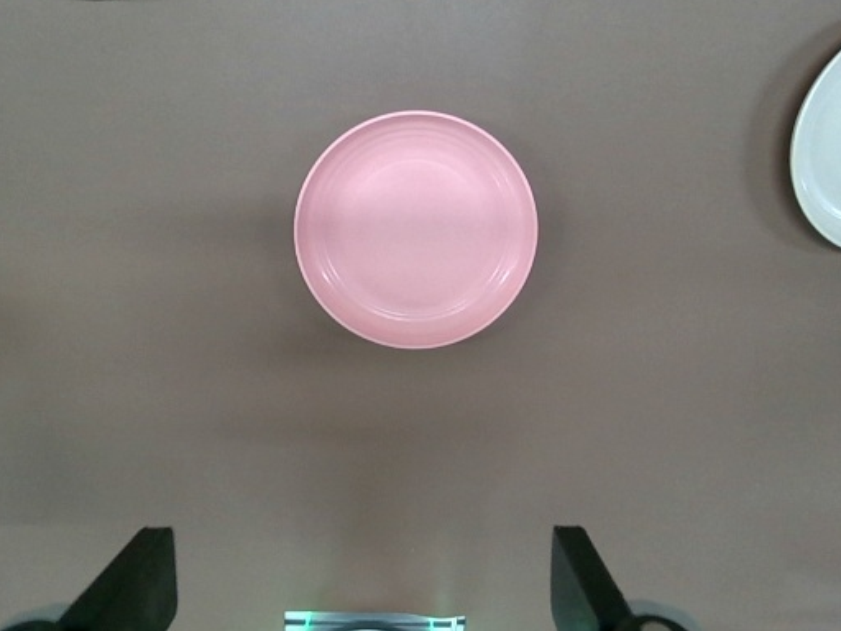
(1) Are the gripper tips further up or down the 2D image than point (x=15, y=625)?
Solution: up
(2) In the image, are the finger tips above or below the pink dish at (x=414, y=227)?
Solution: below
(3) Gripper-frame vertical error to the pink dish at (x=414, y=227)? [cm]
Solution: up 8.9
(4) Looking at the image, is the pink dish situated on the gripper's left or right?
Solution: right
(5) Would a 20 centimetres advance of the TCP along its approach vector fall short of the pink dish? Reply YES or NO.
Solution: YES
